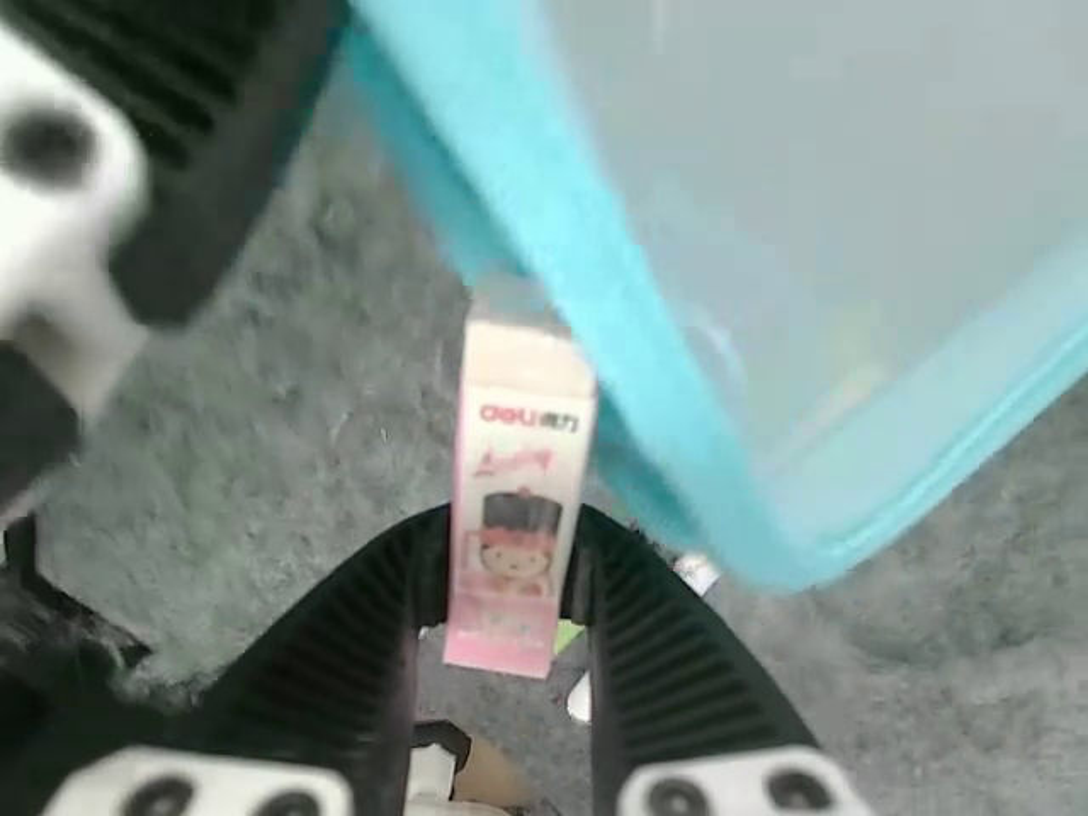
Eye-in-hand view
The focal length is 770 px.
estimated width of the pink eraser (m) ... 0.018
